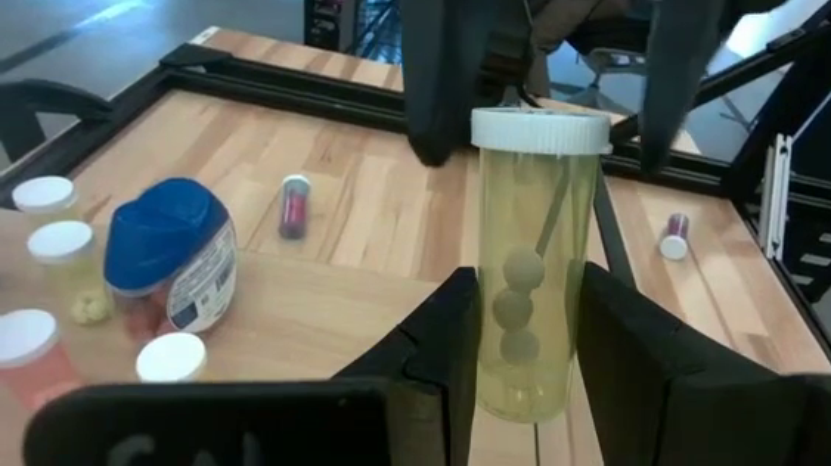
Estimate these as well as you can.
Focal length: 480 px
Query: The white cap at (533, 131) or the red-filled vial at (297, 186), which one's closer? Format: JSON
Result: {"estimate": "white cap"}
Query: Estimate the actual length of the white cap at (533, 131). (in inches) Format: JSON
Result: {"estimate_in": 1.0}
